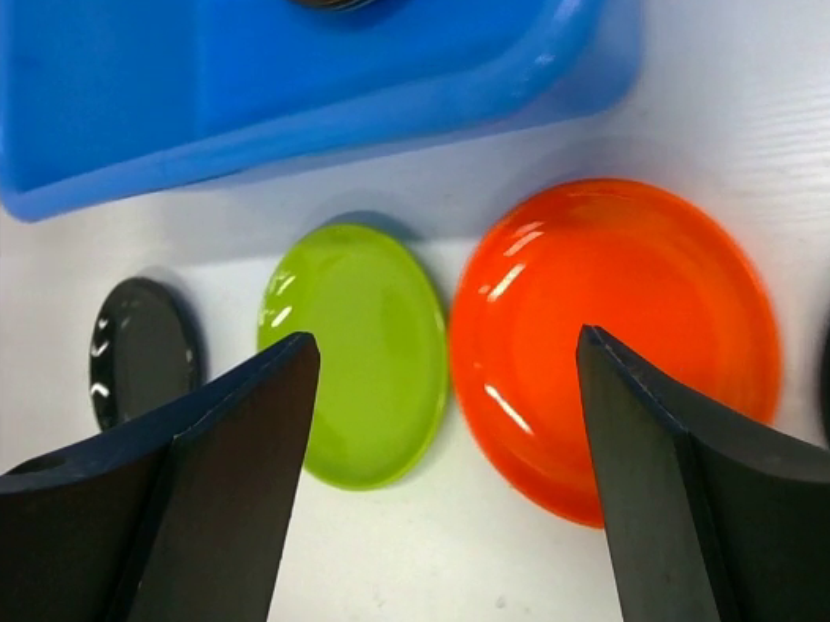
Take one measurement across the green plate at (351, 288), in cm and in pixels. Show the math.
True size ≈ 14.8 cm
Edges: (312, 232), (407, 471)
Size in the image = √((407 - 312)² + (471 - 232)²) = 257 px
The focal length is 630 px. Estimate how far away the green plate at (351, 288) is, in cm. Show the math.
Distance = focal length · true size / size in the image = 630 · 14.8 / 257 = 36.3 cm
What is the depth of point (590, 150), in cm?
29.0
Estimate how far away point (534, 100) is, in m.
0.17
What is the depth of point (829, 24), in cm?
23.6
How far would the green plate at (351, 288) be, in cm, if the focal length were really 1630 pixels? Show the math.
Distance = focal length · true size / size in the image = 1630 · 14.8 / 257 = 93.9 cm
